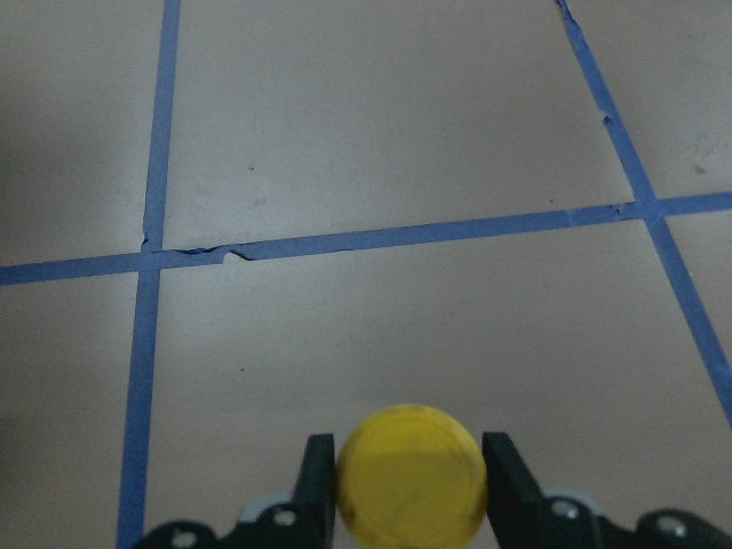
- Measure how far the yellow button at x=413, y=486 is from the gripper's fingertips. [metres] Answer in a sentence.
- The distance separating the yellow button at x=413, y=486 from the fingertips is 0.026 m.
